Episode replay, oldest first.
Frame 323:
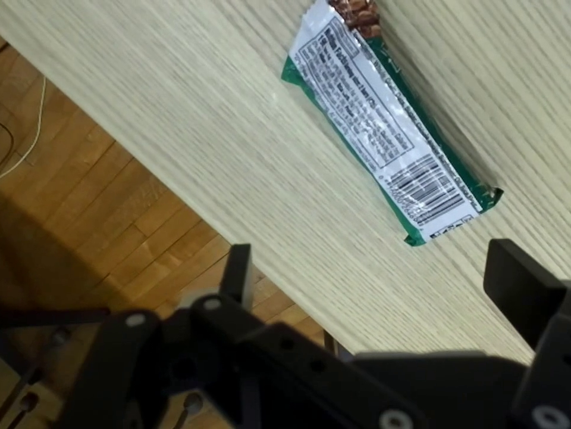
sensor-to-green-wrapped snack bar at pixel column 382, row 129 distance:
0.20 meters
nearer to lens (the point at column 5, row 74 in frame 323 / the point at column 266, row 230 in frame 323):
the point at column 266, row 230 in frame 323
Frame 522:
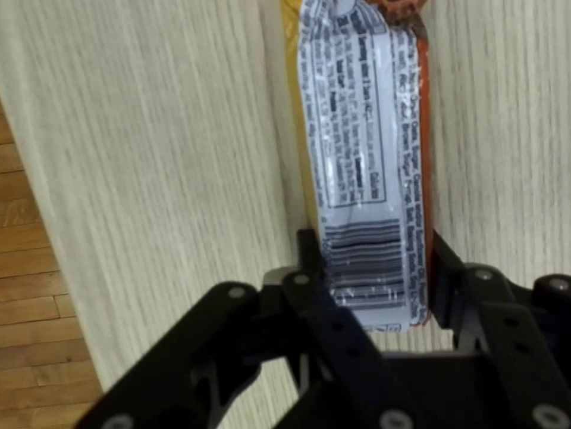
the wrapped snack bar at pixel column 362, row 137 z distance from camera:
0.13 meters
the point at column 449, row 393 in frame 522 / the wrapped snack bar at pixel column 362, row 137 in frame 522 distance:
0.08 meters
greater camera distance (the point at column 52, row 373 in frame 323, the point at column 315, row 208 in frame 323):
the point at column 52, row 373 in frame 323
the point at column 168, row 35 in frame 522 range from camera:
0.15 meters
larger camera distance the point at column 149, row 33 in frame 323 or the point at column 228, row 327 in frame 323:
the point at column 149, row 33 in frame 323
